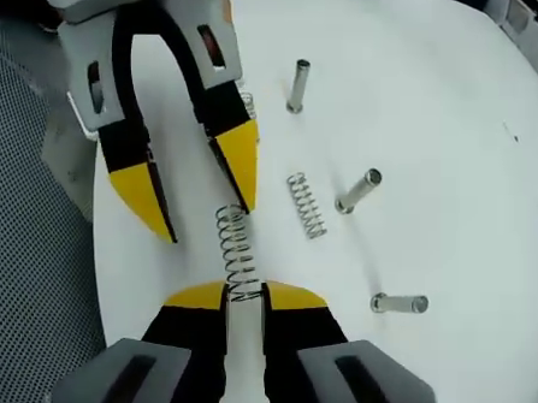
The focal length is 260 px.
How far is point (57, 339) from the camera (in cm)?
14.3
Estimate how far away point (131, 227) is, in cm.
19.9
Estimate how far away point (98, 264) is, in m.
0.186
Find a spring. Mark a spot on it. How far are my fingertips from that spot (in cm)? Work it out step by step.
Where the fingertips would meet: at (243, 290), depth: about 12.5 cm
Spring: at (313, 224), depth: about 19.4 cm
Ahead = object depth - fingertip depth = 19.4 - 12.5 = 6.9 cm
Right of the fingertips: about 5.8 cm
Down from the fingertips: about -2.1 cm
Distance = sqrt(ahead^2 + right^2 + down^2) = sqrt(6.9^2 + 5.8^2 + (-2.1)^2) = 9.3 cm
